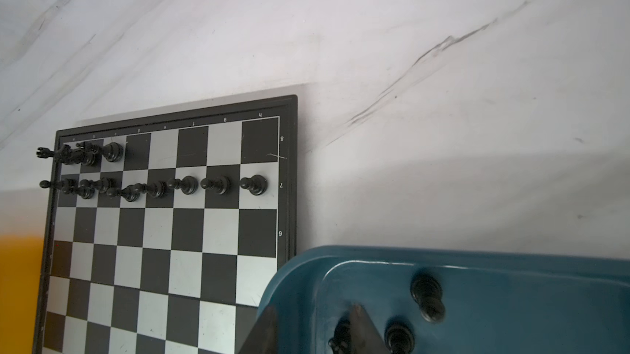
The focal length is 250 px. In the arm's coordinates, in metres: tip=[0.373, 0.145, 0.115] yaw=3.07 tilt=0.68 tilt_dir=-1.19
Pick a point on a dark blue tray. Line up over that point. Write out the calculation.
Dark blue tray: at (502, 332)
Spot straight below the gripper: (351, 266)
Error right in the image ≈ 0.095 m
Error up in the image ≈ -0.032 m
Image right, in the arm's axes = (cos(yaw), sin(yaw)) = (cos(3.07), sin(3.07)) = (-0.997, 0.072)
Image up, in the arm's axes = (-sin(yaw), cos(yaw)) = (-0.072, -0.997)
Move = error right × image right + error up × image up = 0.095 × (-0.997, 0.072) + (-0.032) × (-0.072, -0.997) = (-0.092, 0.039) m
Goal = tip + move = (0.373, 0.145) + (-0.092, 0.039) = (0.281, 0.184) m
Length of the move = √((-0.092)² + 0.039²) = 0.100 m
Lined up to begin with (within 0.02 m)? 0.100 ≥ 0.02, so no
